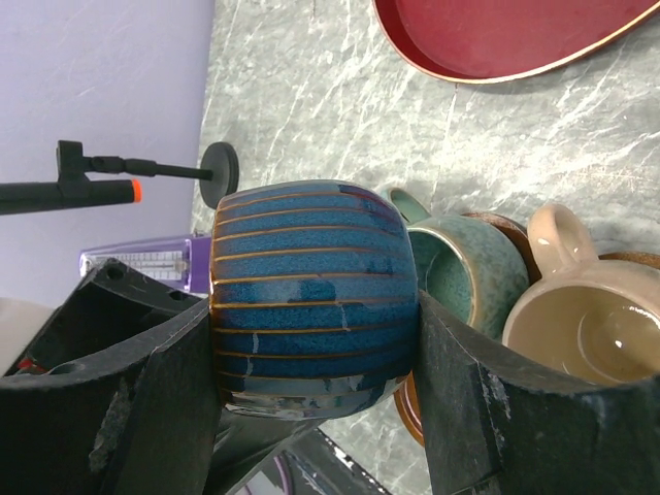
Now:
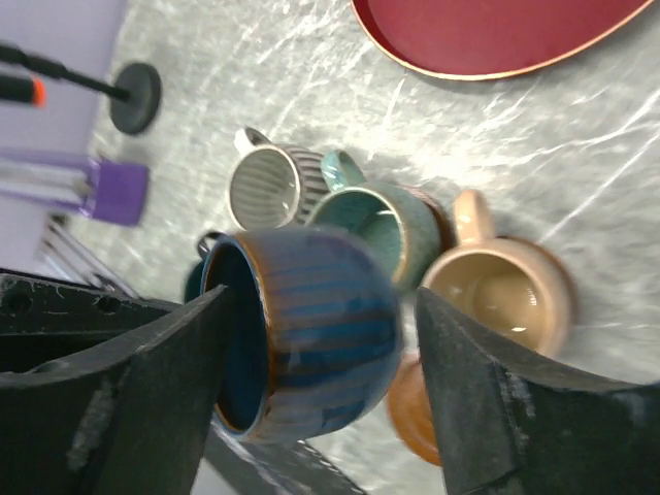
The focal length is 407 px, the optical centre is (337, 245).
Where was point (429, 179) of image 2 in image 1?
[505, 199]
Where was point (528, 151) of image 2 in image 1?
[626, 140]
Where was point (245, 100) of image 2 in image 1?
[307, 155]
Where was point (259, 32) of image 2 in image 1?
[309, 88]
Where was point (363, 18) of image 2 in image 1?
[399, 44]
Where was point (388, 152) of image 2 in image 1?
[452, 177]
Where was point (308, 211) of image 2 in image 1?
hidden
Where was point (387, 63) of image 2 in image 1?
[435, 83]
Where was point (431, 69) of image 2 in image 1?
[484, 76]
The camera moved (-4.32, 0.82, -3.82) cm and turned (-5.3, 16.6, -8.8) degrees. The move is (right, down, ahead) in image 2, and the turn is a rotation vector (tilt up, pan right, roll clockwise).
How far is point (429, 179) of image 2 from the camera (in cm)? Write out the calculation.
In image 1: (505, 199)
Lens distortion: small
Corrected for the turn = (505, 199) rotated by (5.3, -16.6, 8.8) degrees = (387, 181)
Disparity in x = 387 - 429 = -42 px
Pixels from centre = 387 - 337 = 50 px
Depth = (focal length * move right - pixels from centre * move ahead) / disparity = (407 * (-4.32) - 50 * (-3.82)) / (-42) = (-1758.24 - (-191)) / (-42) = -1567.24 / (-42) = 37.3 cm
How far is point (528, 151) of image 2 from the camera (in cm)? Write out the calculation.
In image 1: (626, 140)
Lens distortion: small
Corrected for the turn = (626, 140) rotated by (5.3, -16.6, 8.8) degrees = (493, 149)
Disparity in x = 493 - 528 = -35 px
Pixels from centre = 493 - 337 = 156 px
Depth = (focal length * move right - pixels from centre * move ahead) / disparity = (407 * (-4.32) - 156 * (-3.82)) / (-35) = (-1758.24 - (-595.92)) / (-35) = -1162.32 / (-35) = 33.2 cm
